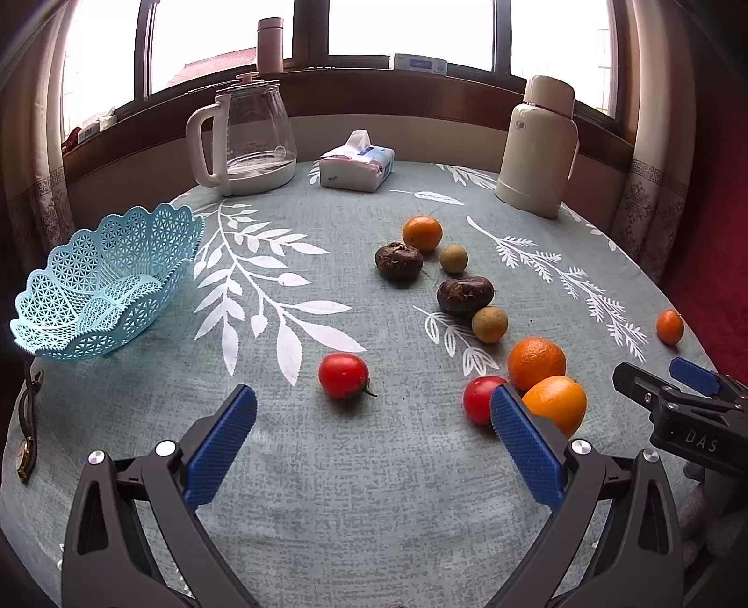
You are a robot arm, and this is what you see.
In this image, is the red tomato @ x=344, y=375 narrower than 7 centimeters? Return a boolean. True
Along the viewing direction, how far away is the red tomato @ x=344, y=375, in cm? 14.7
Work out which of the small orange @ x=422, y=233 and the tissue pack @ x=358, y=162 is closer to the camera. small orange
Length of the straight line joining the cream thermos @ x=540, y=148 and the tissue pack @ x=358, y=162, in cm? 29.0
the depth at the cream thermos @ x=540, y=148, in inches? 13.5
